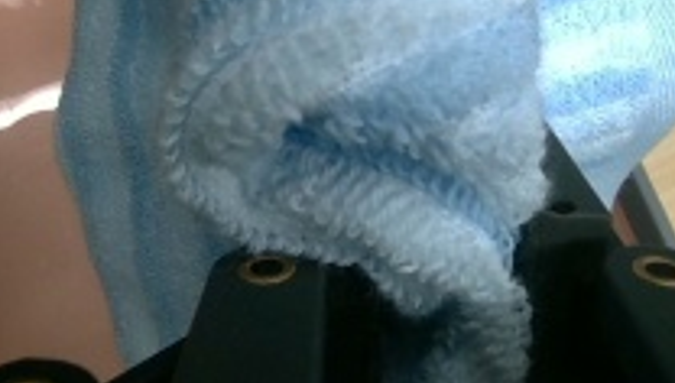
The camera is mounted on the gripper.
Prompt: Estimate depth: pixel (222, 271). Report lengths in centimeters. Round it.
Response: around 8 centimeters

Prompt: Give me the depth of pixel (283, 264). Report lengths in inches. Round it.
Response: around 3 inches

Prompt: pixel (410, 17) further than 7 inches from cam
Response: nope

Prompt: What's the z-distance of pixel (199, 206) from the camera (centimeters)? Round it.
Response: around 8 centimeters

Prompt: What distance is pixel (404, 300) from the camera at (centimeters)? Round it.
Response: around 8 centimeters

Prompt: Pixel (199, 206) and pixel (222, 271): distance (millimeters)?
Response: around 9 millimeters

